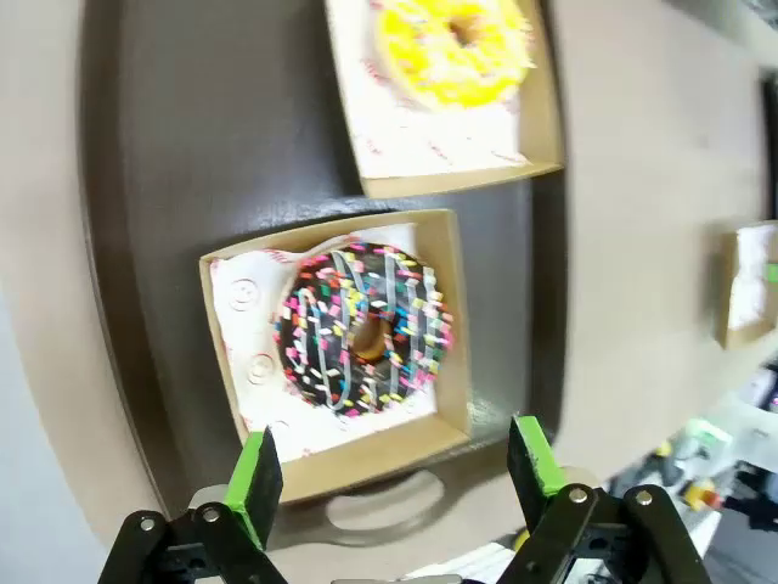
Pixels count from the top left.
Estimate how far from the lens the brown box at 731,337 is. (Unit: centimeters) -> Roughly 43.4 centimeters.
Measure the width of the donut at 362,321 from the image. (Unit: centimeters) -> About 9.0 centimeters, judging by the image.
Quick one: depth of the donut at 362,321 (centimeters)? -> 23.1 centimeters or so.
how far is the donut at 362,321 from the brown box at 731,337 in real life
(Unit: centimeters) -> The distance is about 49.2 centimeters.
